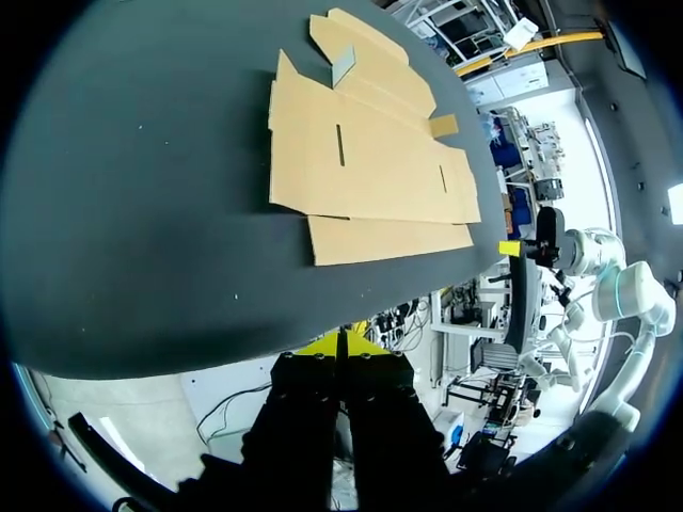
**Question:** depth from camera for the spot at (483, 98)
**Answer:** about 2.883 m

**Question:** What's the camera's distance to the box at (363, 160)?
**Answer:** about 0.202 m

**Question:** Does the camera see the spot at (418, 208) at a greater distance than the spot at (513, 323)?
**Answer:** no

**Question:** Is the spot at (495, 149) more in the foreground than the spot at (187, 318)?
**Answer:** no

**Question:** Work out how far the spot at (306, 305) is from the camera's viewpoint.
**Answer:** about 0.159 m

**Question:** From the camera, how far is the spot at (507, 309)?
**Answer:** about 3.083 m

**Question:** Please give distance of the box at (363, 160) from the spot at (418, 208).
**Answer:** about 0.091 m

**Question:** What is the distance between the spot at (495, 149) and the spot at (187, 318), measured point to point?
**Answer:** about 4.738 m

